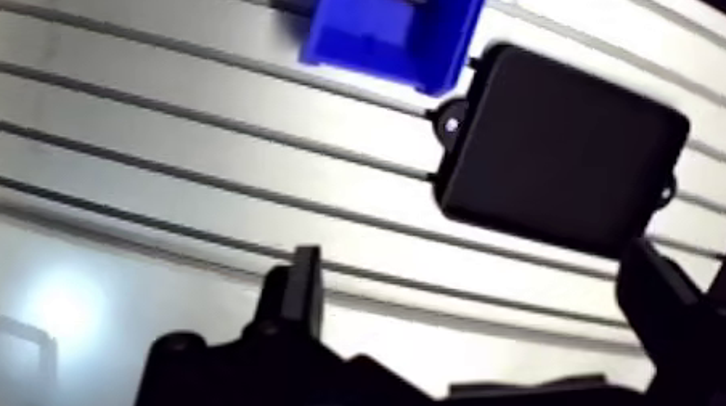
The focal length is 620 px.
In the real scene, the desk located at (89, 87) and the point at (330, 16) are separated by 7.8 inches, point to point.
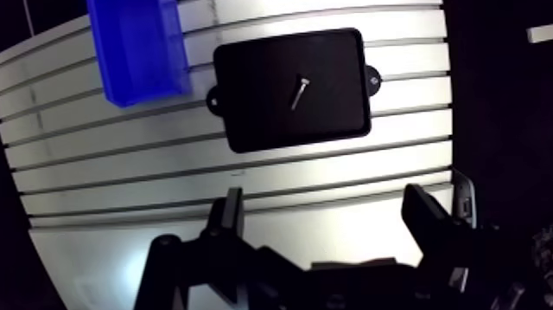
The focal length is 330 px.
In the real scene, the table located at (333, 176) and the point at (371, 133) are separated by 3.3 inches, point to point.
